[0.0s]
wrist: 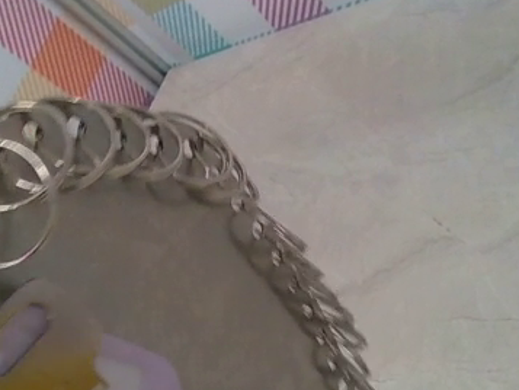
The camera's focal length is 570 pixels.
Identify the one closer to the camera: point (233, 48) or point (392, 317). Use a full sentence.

Of point (233, 48) and point (392, 317), the camera is closer to point (392, 317).

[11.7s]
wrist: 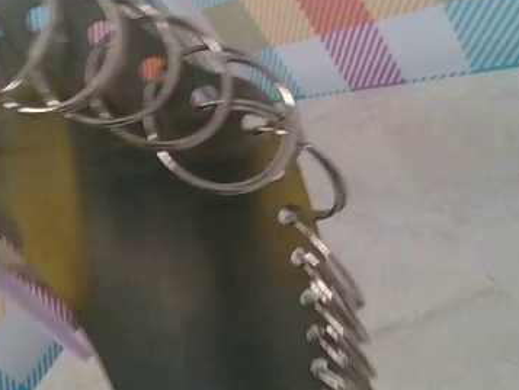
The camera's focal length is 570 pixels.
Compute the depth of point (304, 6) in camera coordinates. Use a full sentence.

Seen from the camera, point (304, 6) lies at a depth of 73.8 centimetres.

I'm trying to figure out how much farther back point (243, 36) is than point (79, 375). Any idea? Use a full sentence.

In this image, point (243, 36) is behind point (79, 375) by roughly 16.4 centimetres.

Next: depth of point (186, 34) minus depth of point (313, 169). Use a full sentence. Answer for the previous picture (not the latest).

The offset in depth of point (186, 34) relative to point (313, 169) is 29.1 centimetres.

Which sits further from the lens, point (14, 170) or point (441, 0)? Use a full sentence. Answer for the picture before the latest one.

Out of point (441, 0) and point (14, 170), the one further from the camera is point (441, 0).

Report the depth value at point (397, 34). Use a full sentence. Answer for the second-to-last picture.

The estimated depth of point (397, 34) from the camera is 54.5 centimetres.

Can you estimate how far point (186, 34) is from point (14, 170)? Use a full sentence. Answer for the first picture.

Point (14, 170) and point (186, 34) sit about 74.9 centimetres from each other.

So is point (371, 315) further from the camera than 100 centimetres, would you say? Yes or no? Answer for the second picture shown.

No.

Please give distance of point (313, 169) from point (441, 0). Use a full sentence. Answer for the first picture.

Taking depth into account, point (313, 169) and point (441, 0) are 18.4 centimetres apart.

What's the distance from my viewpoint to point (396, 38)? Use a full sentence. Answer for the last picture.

The z-distance from the camera to point (396, 38) is 69.5 centimetres.

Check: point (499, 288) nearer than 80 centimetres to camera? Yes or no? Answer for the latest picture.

Yes.

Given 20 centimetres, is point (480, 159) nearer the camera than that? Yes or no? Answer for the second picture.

No.

